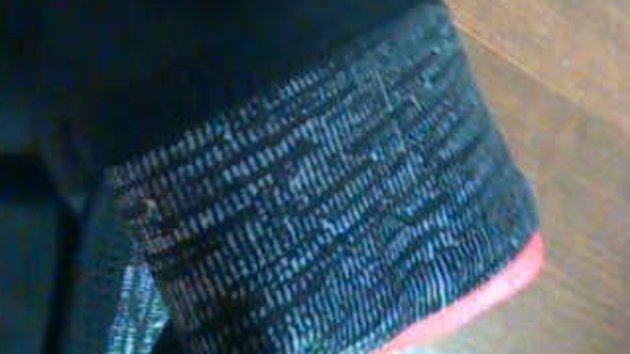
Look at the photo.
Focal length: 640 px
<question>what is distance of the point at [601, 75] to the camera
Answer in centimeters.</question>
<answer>35.3 cm</answer>
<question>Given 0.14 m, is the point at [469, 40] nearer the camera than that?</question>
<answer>no</answer>
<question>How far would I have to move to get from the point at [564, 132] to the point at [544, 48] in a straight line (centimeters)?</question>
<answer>4.7 cm</answer>
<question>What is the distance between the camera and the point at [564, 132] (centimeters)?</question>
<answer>35.1 cm</answer>
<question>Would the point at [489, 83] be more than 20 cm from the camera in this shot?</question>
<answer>yes</answer>
